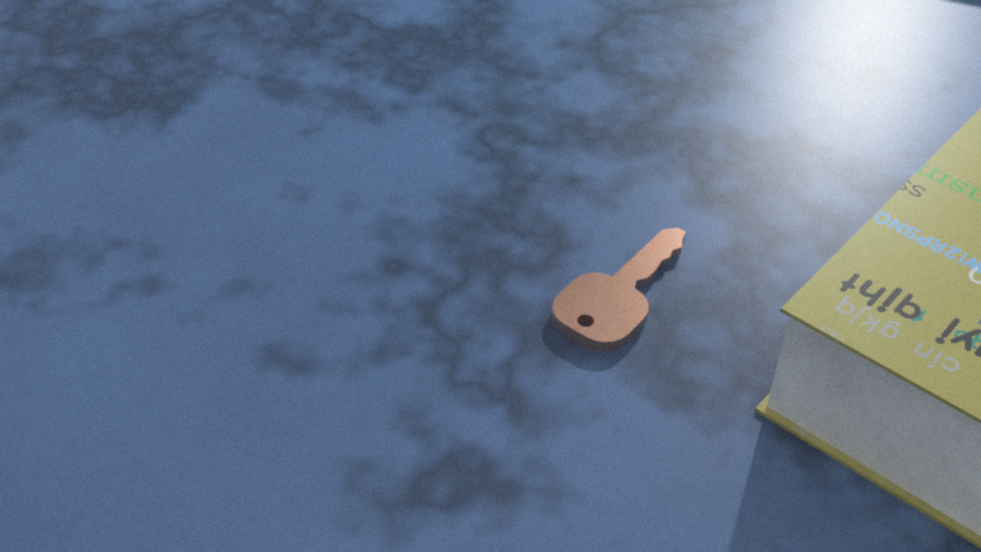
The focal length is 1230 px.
The key seen at (614,297) has a depth from the camera of 289 millimeters.
In camera coordinates, the point at (211,370) has a depth of 276 millimeters.
Looking through the camera, the point at (270,529) is about 246 millimeters away.
In this image, the depth of the point at (38,494) is roughly 251 millimeters.
